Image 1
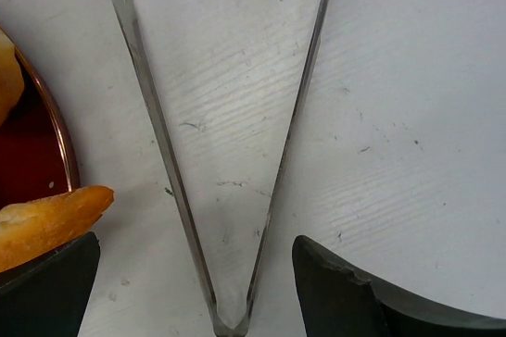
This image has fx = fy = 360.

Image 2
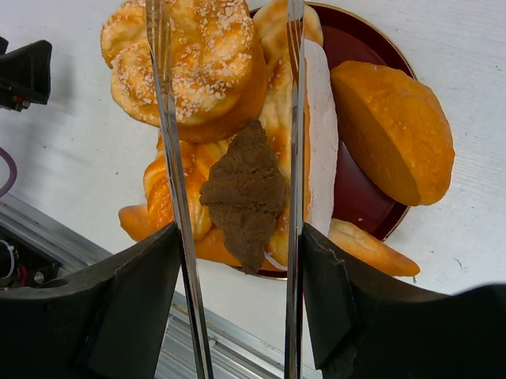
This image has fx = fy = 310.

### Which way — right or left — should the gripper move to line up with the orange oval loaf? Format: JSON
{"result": "right"}

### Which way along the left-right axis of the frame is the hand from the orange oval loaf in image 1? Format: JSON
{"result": "right"}

